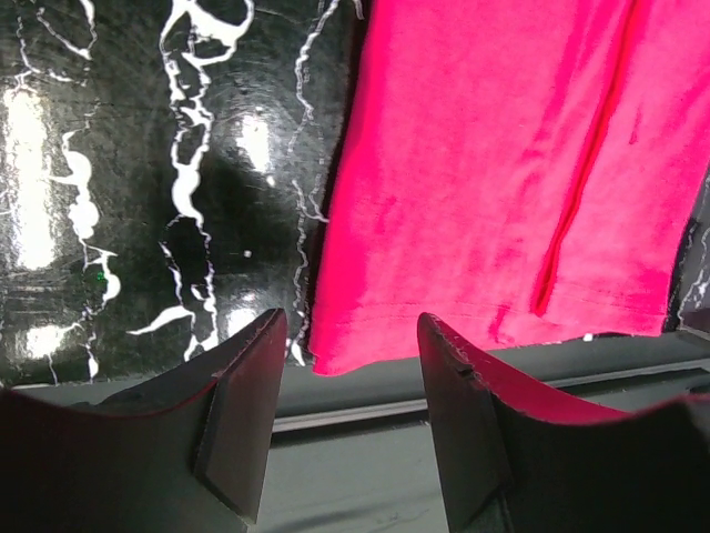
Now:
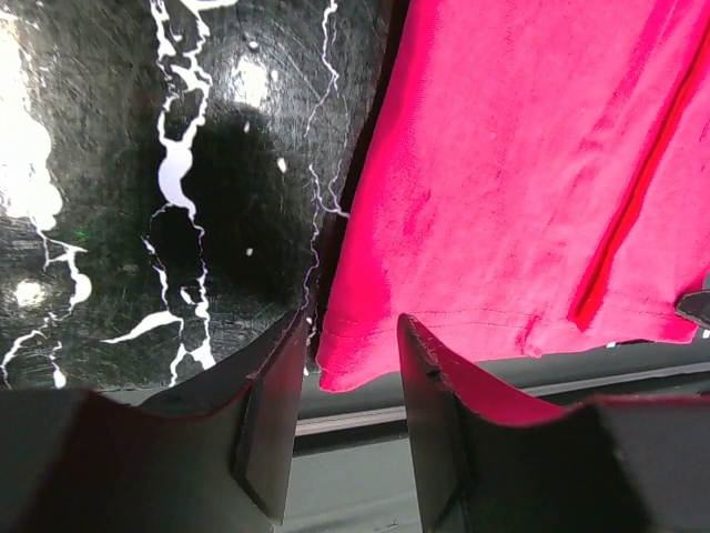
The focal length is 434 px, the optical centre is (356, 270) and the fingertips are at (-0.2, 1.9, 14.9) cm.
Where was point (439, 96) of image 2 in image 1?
[394, 118]
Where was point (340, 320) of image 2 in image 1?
[326, 310]
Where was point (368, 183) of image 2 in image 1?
[341, 191]
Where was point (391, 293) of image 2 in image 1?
[368, 286]
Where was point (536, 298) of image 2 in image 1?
[502, 289]
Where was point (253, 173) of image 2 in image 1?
[247, 188]
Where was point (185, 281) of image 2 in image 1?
[195, 280]
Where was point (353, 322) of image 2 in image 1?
[337, 311]
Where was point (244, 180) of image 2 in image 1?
[240, 194]
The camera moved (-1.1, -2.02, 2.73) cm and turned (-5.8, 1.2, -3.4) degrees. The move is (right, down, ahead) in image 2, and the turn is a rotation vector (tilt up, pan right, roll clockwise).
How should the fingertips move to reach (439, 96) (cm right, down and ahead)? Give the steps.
Match in image 1: (394, 118)
Lens distortion: small
Without the rotation = (394, 118) rotated by (5.8, -1.2, 3.4) degrees = (397, 69)
Shift in x = 397 − 439 = -42 px
Pixels from centre = 397 − 356 = 41 px
Depth = (focal length × move right − pixels from centre × move ahead) ÷ shift = (434 × (-1.1) − 41 × 2.73) ÷ (-42) = (-477.4 − 111.93) ÷ (-42) = -589.33 ÷ (-42) = 14.0 cm
Right of the camera = (x − centre x) × depth ÷ focal length = (439 − 356) × 14.0 ÷ 434 = 2.7 cm
Down from the camera = (y − centre y) × depth ÷ focal length = (96 − 270) × 14.0 ÷ 434 = -5.6 cm
Offset = (right, down, depth) − fingertips = (2.7, -5.6, 14.0) − (-0.2, 1.9, 14.9) = (2.9, -7.5, -0.9) cm
Is that point where the fingertips would close? no
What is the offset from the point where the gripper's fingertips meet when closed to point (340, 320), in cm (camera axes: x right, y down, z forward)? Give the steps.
Match in image 1: (326, 310)
Lens distortion: small
Without the rotation = (326, 310) rotated by (5.8, -1.2, 3.4) degrees = (316, 264)
Shift in y = 264 − 320 = -56 px
Pixels from centre = 264 − 270 = -6 px
Depth = (focal length × move down − pixels from centre × move ahead) ÷ shift = (434 × (-2.02) − (-6) × 2.73) ÷ (-56) = (-876.68 − (-16.38)) ÷ (-56) = -860.3 ÷ (-56) = 15.4 cm
Right of the camera = (x − centre x) × depth ÷ focal length = (340 − 356) × 15.4 ÷ 434 = -0.6 cm
Down from the camera = (y − centre y) × depth ÷ focal length = (320 − 270) × 15.4 ÷ 434 = 1.8 cm
Offset = (right, down, depth) − fingertips = (-0.6, 1.8, 15.4) − (-0.2, 1.9, 14.9) = (-0.4, -0.1, 0.5) cm
Is that point where the fingertips would close? yes
